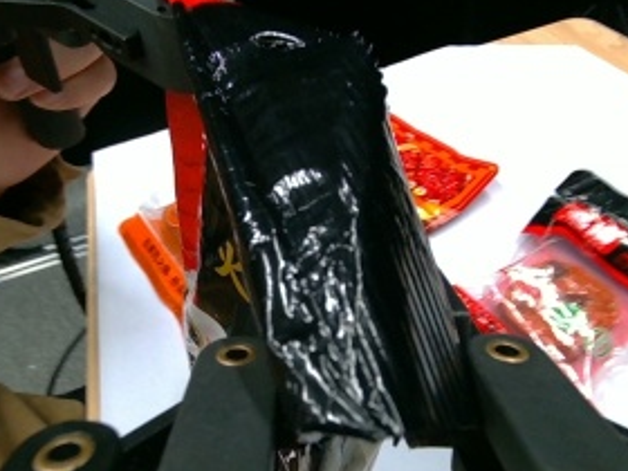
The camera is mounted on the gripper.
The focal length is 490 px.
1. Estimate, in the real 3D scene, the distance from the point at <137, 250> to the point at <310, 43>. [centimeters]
Around 32.0 cm.
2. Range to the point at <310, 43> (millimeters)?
Around 91 mm.
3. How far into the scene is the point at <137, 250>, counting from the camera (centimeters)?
Around 37.7 cm.
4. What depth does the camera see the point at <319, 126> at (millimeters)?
Around 80 mm.
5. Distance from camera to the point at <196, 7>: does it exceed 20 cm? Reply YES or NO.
NO.
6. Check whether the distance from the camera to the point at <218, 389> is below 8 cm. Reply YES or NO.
YES.
